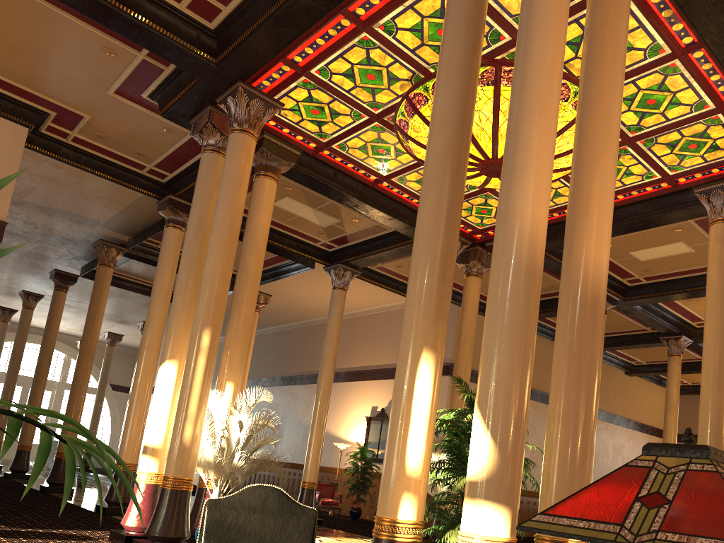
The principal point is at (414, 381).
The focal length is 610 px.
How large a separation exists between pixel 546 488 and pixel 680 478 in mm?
3751

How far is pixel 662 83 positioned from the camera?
7316mm

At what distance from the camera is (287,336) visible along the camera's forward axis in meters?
22.5

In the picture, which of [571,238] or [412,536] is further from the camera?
[571,238]

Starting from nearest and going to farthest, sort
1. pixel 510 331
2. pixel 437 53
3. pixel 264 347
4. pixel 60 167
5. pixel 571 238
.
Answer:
1. pixel 510 331
2. pixel 571 238
3. pixel 437 53
4. pixel 60 167
5. pixel 264 347

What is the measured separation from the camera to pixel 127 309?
2329 cm

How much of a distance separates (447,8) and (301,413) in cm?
1669

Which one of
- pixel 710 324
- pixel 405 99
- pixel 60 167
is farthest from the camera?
pixel 60 167

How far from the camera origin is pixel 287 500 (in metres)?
3.10

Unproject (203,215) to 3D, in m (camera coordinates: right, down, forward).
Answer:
(-2.85, -2.25, 8.38)

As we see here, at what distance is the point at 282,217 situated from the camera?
12655 mm

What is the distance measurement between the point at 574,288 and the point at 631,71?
411 centimetres

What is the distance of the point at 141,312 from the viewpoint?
2347cm

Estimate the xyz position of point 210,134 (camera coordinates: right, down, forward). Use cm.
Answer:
(-281, -340, 848)

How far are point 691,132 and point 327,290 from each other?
37.6 feet

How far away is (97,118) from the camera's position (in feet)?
31.7

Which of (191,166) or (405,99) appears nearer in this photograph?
(405,99)

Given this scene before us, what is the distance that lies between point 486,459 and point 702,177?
7.58m

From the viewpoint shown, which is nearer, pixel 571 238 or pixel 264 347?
pixel 571 238

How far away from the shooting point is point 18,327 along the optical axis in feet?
66.9

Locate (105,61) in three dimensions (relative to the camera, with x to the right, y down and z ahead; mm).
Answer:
(-4131, -4264, 8212)

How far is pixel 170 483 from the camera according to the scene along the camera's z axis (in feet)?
23.6

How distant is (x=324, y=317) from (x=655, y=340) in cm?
1055
